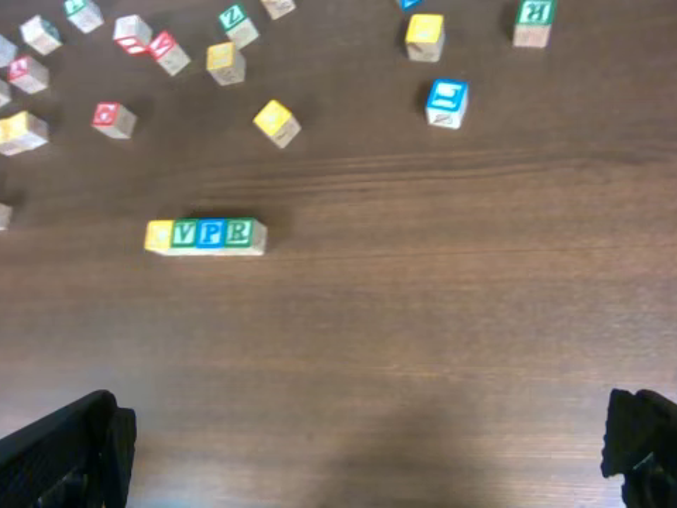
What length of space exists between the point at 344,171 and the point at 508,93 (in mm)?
175

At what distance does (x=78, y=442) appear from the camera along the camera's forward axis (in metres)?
0.077

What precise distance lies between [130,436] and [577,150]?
1.394ft

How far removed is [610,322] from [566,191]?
118mm

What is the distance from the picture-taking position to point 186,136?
1.753 feet

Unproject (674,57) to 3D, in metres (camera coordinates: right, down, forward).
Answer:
(0.304, -0.178, 0.404)

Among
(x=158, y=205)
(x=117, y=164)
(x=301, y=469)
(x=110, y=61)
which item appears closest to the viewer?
(x=301, y=469)

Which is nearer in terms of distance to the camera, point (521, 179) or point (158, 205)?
point (521, 179)

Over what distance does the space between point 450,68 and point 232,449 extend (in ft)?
1.402

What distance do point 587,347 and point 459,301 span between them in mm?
107

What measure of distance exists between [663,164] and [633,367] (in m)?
0.175

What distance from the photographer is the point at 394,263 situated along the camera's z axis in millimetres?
425

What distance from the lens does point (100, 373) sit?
18.92 inches

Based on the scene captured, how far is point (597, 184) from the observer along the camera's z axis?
0.394 metres

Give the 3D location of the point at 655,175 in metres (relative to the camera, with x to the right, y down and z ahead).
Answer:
(0.270, -0.067, 0.383)

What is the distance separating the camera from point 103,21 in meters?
0.626

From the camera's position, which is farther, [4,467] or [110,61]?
[110,61]

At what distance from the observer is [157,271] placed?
0.495 m

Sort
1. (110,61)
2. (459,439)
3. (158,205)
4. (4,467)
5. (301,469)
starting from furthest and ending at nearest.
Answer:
1. (110,61)
2. (158,205)
3. (301,469)
4. (459,439)
5. (4,467)

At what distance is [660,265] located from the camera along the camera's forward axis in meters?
0.365

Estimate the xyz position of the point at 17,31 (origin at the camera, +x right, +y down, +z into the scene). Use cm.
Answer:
(-47.3, -32.7, 67.2)

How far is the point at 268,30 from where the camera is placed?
0.542 m

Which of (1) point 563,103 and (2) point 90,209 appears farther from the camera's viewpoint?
(2) point 90,209
